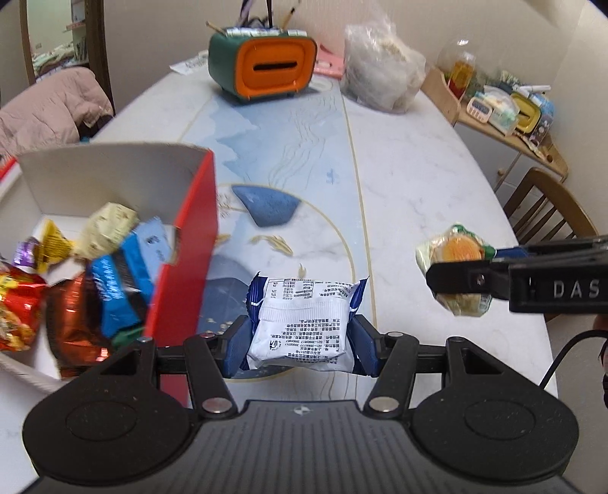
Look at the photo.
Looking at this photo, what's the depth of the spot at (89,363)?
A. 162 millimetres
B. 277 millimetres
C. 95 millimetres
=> A
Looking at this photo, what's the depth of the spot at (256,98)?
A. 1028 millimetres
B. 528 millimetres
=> B
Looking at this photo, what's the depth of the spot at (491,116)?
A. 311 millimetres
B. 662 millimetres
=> B
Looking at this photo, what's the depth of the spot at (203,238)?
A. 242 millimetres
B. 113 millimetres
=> A
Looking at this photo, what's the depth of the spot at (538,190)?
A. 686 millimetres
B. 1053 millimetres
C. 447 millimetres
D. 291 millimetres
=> A
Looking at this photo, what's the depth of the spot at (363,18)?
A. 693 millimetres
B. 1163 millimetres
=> A
